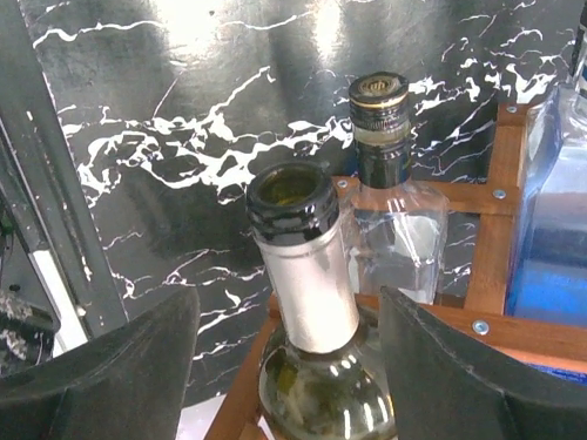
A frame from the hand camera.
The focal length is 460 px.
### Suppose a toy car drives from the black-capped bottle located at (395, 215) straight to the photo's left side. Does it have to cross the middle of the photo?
Yes

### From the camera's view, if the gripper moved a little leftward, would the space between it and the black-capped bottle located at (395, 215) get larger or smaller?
Larger

